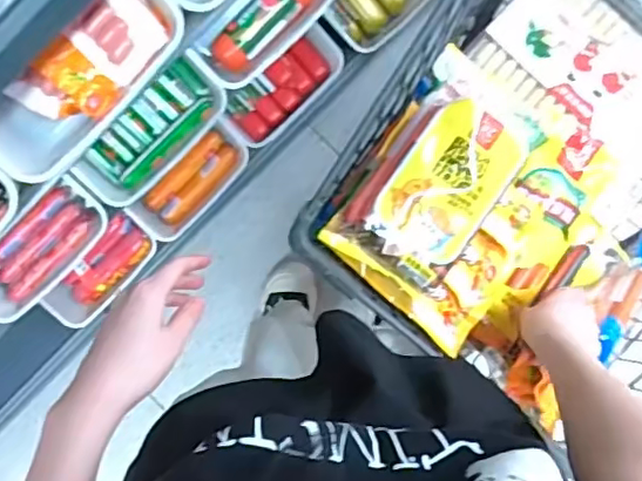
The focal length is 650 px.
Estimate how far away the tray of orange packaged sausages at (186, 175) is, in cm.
109.9
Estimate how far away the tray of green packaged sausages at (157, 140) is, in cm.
84.7
